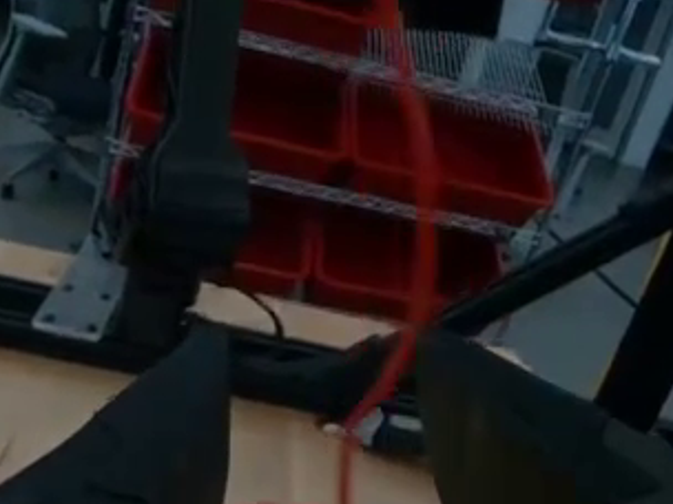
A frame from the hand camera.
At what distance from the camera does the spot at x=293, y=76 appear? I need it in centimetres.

200.3 centimetres

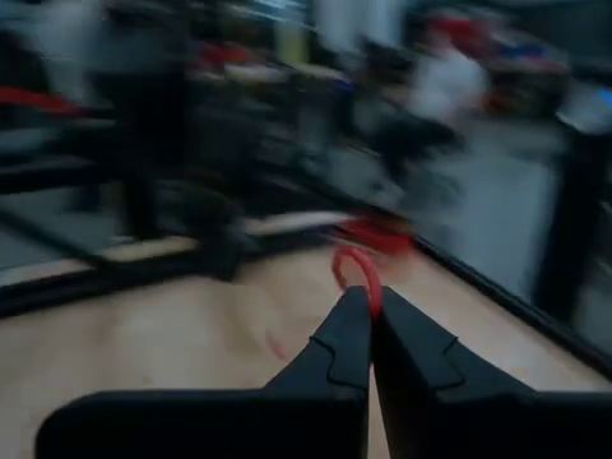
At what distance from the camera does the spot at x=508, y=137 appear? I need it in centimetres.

493.9 centimetres

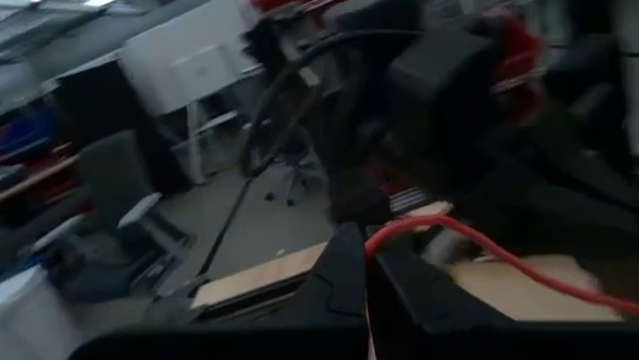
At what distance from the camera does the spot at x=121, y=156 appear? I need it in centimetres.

201.1 centimetres

